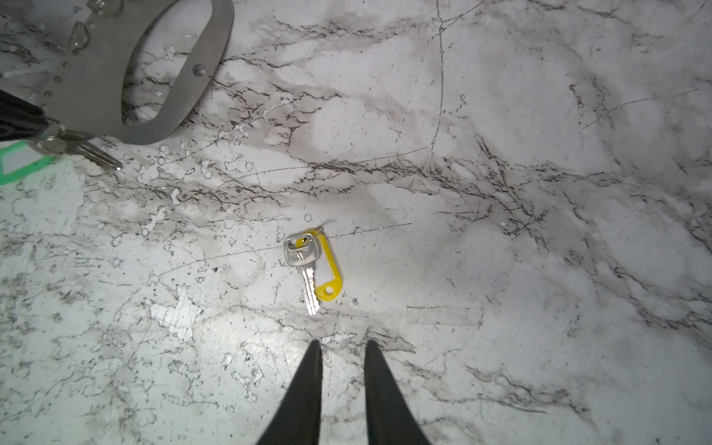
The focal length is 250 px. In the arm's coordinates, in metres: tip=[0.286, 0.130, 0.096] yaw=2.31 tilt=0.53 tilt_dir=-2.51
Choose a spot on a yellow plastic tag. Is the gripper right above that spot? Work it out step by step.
Yellow plastic tag: at (324, 272)
Where the gripper would land: (335, 296)
Error right in the picture ≈ -0.008 m
Error up in the picture ≈ 0.017 m
Picture right, in the arm's axes = (cos(yaw), sin(yaw)) = (cos(2.31), sin(2.31)) = (-0.674, 0.739)
Picture up, in the arm's axes = (-sin(yaw), cos(yaw)) = (-0.739, -0.674)
Move = error right × picture right + error up × picture up = -0.008 × (-0.674, 0.739) + 0.017 × (-0.739, -0.674) = (-0.007, -0.017) m
New position = tip + move = (0.286, 0.130) + (-0.007, -0.017) = (0.279, 0.113) m
Length of the move = √((-0.007)² + (-0.017)²) = 0.018 m
Lined up (within 0.02 m)? 0.018 < 0.02, so yes
